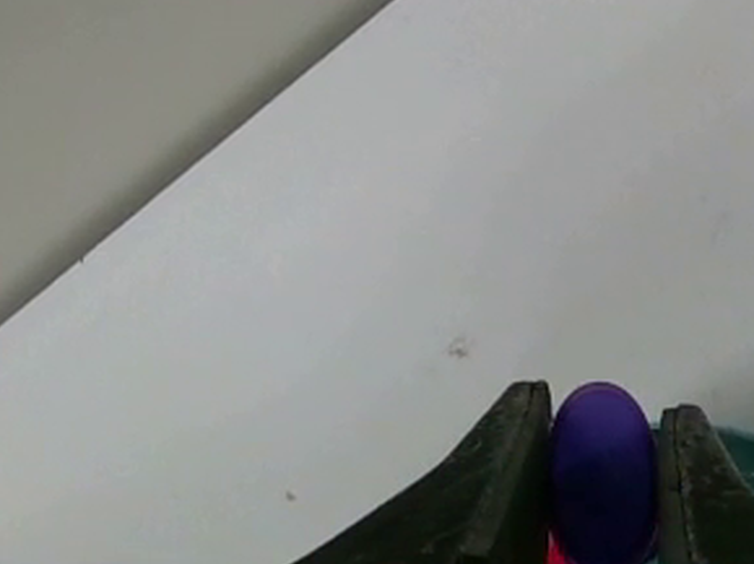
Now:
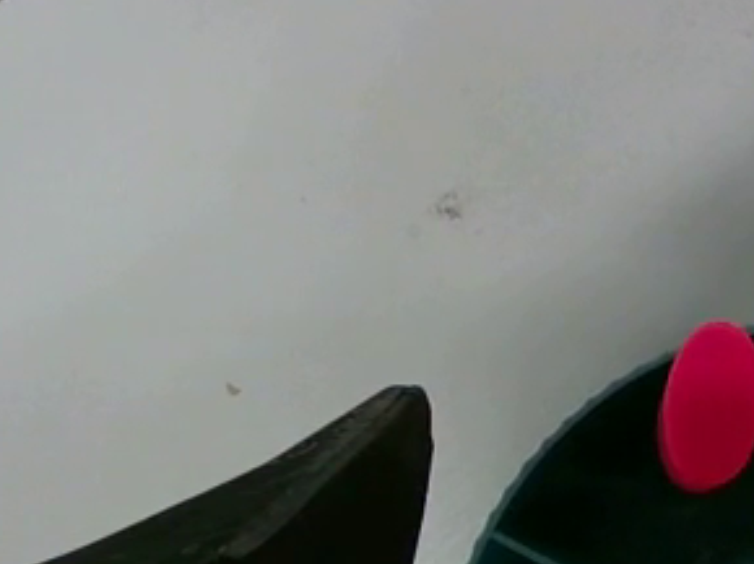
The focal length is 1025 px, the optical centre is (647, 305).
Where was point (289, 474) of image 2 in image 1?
on the gripper
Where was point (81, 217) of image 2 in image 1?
[191, 363]
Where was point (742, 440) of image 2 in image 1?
moved
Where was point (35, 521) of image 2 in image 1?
out of view
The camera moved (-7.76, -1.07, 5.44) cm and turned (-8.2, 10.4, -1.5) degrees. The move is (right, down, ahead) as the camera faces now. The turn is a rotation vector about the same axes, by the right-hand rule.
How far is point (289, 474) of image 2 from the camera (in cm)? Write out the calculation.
Same point in image 1: it moves with the camera, so can't triangulate
Estimated depth ≈ 10.9 cm
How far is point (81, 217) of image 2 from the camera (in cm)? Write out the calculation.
Same point in image 1: (191, 363)
Lens distortion: small
With the camera's turn undone = (191, 363) rotated by (8.2, -10.4, 1.5) degrees = (-56, 198)
Parallax in x = -56 − 81 = -137 px
Pixels from centre = -56 − 647 = -703 px
Depth = (focal length × move right − pixels from centre × move ahead) ÷ parallax = (1025 × (-7.76) − (-703) × 5.44) ÷ (-137) = (-7954 − (-3824.32)) ÷ (-137) = -4129.68 ÷ (-137) = 30.1 cm
